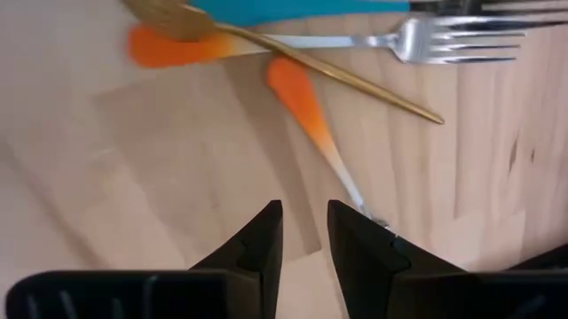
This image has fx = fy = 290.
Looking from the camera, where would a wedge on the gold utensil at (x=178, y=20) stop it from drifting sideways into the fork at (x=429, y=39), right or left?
right
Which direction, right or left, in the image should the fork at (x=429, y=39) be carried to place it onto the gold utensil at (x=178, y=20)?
left
